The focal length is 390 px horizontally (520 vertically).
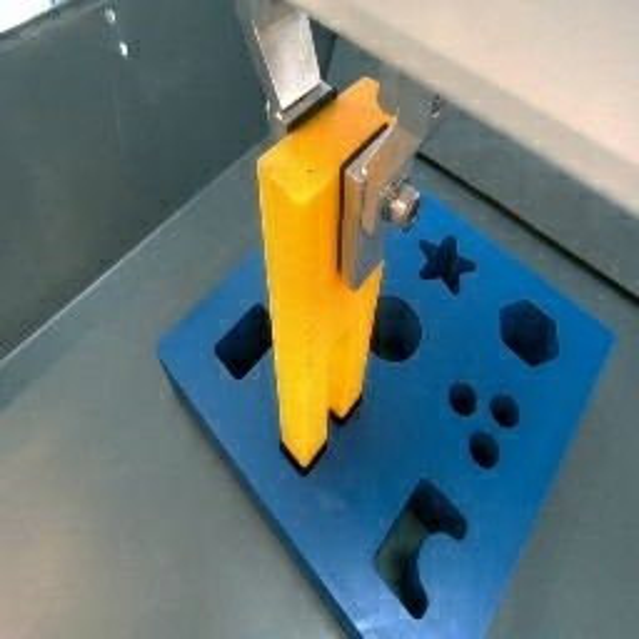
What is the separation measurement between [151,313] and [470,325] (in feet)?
0.855

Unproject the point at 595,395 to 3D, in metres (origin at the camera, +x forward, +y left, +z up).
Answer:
(0.304, -0.223, -0.045)

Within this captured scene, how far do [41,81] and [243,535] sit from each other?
28.6 cm

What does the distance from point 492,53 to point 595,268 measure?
0.376 m

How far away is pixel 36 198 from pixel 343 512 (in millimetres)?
292

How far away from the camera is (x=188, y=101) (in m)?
0.370

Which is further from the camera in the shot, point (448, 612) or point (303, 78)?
point (448, 612)

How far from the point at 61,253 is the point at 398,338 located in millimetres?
287

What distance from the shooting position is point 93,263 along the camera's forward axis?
13.80 inches

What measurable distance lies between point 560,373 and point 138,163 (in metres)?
0.363

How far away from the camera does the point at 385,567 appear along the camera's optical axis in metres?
0.249

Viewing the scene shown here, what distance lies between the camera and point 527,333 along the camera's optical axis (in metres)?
0.296

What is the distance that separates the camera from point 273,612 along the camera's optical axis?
0.239 m

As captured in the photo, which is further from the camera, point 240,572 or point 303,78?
point 240,572

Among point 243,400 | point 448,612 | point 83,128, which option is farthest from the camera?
point 83,128

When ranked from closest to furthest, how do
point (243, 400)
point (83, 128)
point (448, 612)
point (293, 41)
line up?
point (293, 41) → point (448, 612) → point (243, 400) → point (83, 128)

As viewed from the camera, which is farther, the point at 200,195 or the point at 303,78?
the point at 200,195

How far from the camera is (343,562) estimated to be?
0.207 m

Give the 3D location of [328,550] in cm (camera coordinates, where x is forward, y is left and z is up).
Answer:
(20.9, -0.9, -9.4)

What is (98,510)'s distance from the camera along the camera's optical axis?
26.5 centimetres

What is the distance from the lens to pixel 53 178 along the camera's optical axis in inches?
12.10

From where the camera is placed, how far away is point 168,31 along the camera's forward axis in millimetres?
338

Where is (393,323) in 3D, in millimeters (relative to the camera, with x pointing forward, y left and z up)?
(302, -62, -2)
